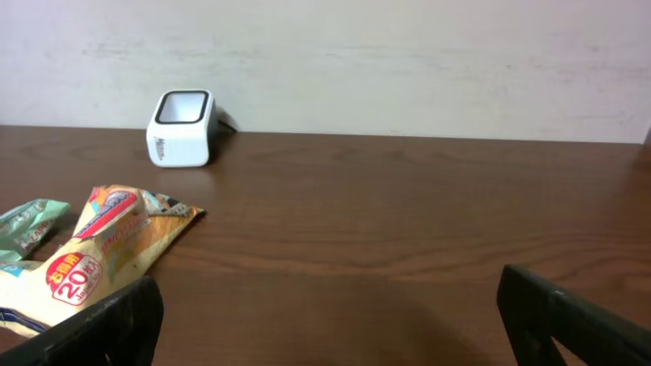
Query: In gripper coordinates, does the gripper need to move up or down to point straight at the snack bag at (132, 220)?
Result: down
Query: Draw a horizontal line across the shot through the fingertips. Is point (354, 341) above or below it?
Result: below
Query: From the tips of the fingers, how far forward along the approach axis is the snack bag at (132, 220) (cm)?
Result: about 19.2 cm
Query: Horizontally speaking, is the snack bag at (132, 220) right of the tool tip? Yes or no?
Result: no
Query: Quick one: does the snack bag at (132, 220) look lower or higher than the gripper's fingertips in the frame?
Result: higher
